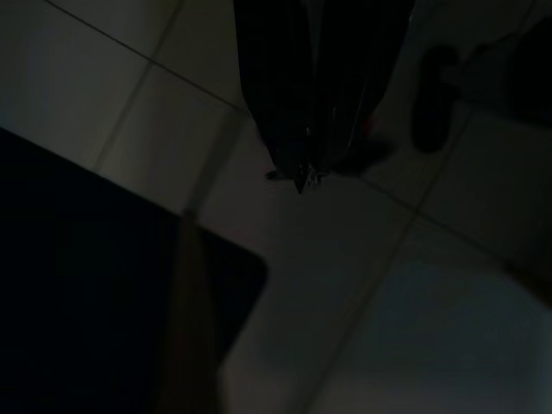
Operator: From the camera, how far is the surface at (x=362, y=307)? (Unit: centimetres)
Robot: 73.8 centimetres.
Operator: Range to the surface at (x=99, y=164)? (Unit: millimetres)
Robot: 661 millimetres.
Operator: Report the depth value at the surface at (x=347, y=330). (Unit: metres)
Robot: 0.741 metres.
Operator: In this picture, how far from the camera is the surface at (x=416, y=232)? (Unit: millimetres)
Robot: 708 millimetres.
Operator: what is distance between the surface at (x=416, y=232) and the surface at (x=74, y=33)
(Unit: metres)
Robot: 0.755 metres.
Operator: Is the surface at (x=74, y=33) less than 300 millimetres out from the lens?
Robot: No.
